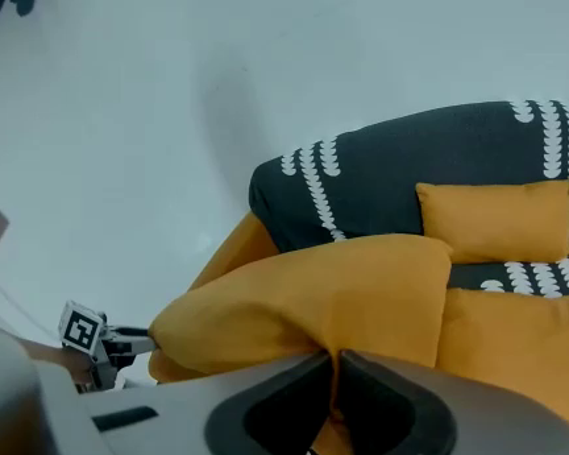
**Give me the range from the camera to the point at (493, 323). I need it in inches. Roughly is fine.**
5 in

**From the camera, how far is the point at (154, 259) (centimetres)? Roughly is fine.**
117 cm

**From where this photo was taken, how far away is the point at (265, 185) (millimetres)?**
655 mm

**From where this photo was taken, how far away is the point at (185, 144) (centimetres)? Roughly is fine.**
79 cm

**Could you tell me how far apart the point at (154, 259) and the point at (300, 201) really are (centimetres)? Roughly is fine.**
105 cm

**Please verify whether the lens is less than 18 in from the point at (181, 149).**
no

